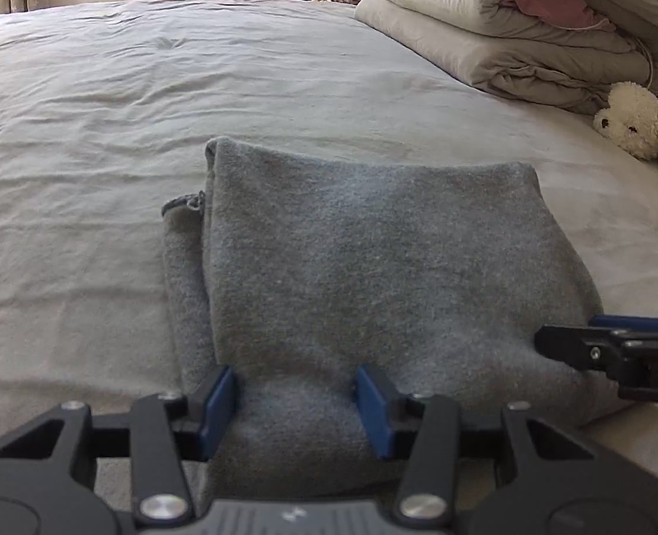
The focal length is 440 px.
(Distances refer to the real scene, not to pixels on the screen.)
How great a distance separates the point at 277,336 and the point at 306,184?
3.58 inches

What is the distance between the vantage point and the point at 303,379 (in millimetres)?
150

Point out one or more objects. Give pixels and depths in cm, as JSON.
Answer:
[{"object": "grey garment", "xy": [358, 259], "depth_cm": 19.3}, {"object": "wide bed", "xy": [32, 151], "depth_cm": 28.8}]

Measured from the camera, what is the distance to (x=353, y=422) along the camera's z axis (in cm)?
14.0

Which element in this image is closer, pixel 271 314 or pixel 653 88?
pixel 271 314

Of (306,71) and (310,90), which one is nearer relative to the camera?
(310,90)

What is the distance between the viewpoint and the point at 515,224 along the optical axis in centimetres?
24.2

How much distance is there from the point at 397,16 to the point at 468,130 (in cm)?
51.1

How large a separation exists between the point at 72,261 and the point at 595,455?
23.3 centimetres

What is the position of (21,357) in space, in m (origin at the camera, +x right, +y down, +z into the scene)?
(-0.131, 0.039, 0.153)

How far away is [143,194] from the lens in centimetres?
26.2

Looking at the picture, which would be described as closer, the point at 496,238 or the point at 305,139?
the point at 496,238

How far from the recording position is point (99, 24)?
736mm

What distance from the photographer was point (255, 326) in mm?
159

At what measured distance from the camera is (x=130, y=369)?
16.3cm

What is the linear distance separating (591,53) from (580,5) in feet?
0.327

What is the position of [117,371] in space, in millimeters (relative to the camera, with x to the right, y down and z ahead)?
(-85, 42, 161)

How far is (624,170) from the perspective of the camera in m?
0.466
